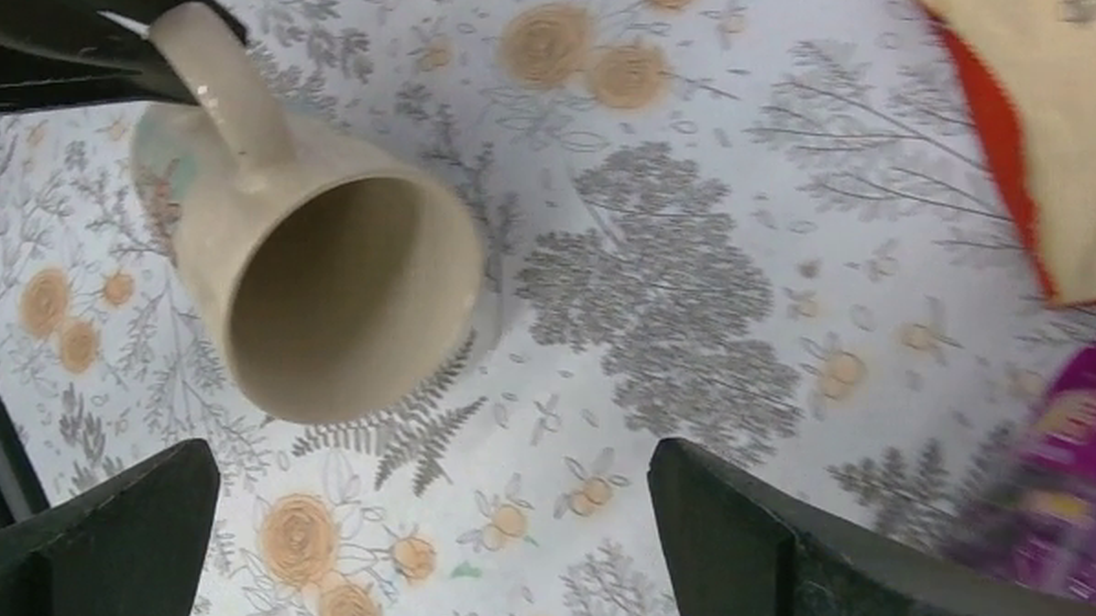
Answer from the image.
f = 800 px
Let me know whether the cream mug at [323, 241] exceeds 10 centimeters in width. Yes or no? No.
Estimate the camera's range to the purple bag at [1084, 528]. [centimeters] About 17.9 centimeters.
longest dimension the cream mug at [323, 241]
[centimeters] About 14.3 centimeters.
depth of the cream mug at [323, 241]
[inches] About 12.4 inches.
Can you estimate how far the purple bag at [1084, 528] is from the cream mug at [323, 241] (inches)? About 9.9 inches.
